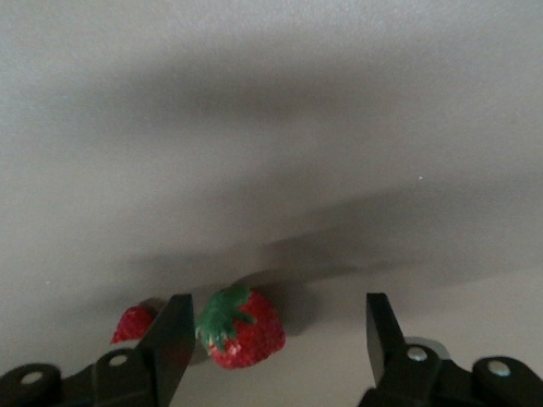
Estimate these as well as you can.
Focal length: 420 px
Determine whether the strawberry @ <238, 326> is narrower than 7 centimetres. Yes.
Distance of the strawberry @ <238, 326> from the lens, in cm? 16.5
